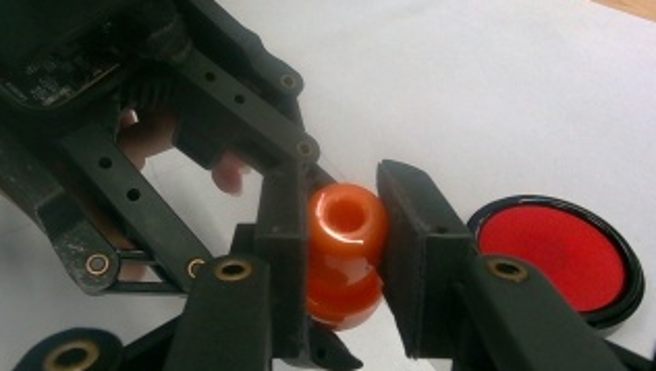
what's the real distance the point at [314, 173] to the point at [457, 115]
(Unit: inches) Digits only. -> 7.3
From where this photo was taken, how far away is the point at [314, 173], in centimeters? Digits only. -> 13.3
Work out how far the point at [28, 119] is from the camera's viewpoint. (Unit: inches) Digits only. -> 3.8
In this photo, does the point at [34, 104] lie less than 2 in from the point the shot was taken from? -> no
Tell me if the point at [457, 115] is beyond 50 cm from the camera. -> no
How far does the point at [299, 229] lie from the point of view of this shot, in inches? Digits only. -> 2.9
